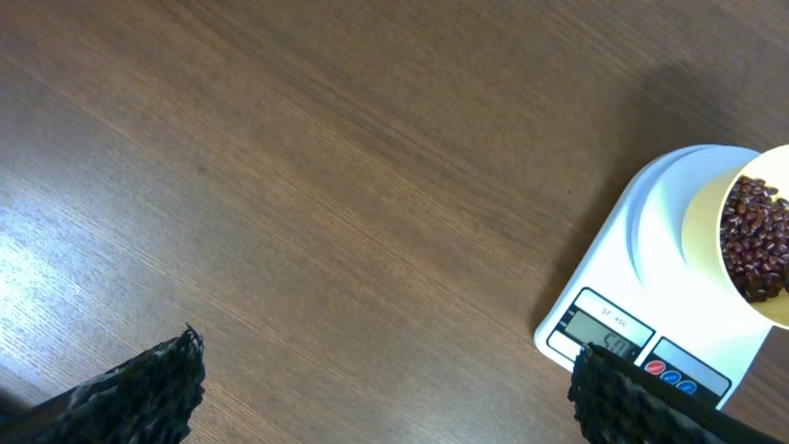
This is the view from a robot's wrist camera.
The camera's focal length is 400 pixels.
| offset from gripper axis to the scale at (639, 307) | Right 18.9 cm and down 12.2 cm |
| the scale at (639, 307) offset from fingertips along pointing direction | 17.7 cm |
